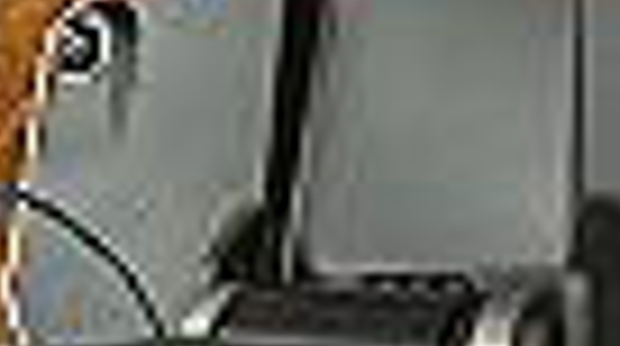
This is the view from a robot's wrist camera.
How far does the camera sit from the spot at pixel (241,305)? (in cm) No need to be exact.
The depth is 40 centimetres.
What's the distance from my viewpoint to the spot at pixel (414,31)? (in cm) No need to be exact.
That's 55 centimetres.
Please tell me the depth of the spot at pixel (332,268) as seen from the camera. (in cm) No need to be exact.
Depth: 53 centimetres.
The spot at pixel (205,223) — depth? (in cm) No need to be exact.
54 centimetres or so.
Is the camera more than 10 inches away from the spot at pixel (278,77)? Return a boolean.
true
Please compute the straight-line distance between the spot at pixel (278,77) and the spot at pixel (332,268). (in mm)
That's roughly 132 millimetres.
